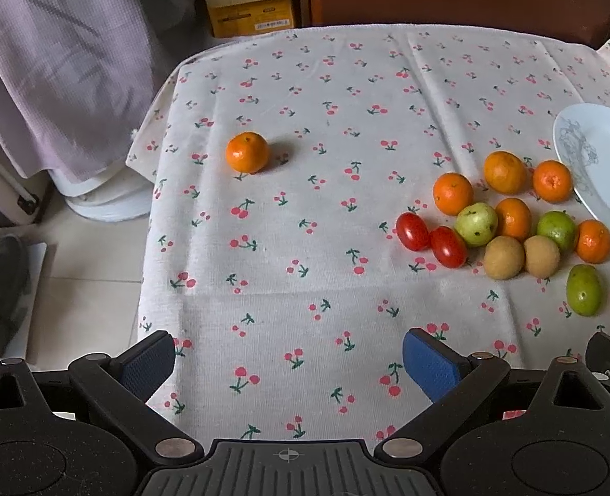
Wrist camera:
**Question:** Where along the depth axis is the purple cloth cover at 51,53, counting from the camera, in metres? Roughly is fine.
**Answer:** Its depth is about 0.40 metres.

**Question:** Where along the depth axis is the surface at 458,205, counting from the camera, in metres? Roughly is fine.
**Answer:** Its depth is about 0.25 metres.

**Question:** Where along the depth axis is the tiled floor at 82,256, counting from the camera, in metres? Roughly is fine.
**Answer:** Its depth is about 0.67 metres.

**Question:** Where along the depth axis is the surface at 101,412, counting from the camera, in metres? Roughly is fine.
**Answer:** Its depth is about 0.07 metres.

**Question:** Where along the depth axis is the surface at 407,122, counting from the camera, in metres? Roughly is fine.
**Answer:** Its depth is about 0.32 metres.

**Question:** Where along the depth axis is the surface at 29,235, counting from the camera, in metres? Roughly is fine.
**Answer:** Its depth is about 0.70 metres.

